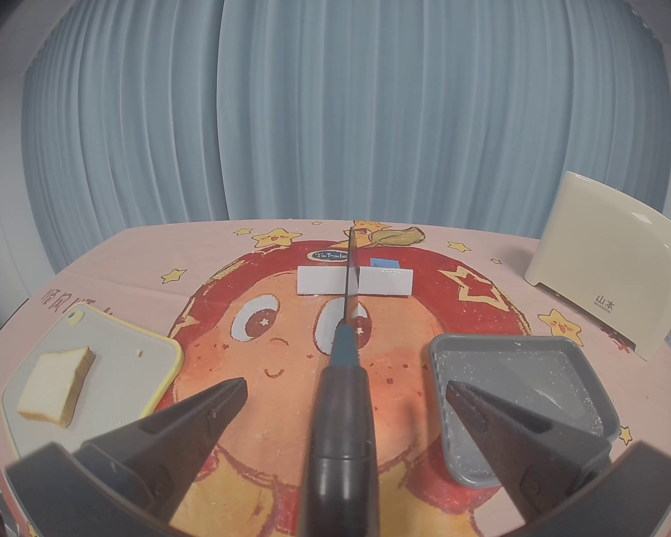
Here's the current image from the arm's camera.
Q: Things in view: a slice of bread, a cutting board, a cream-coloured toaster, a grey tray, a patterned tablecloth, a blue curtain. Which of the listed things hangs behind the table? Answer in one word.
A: Curtain
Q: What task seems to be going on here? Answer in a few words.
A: A robot preparing food
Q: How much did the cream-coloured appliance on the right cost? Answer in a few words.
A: Can't tell from the photo
Q: Depth to the grey tray at (503, 342), please.
A: About 13.8 cm.
Q: The knife at (342, 440) — depth?
A: About 5.2 cm.
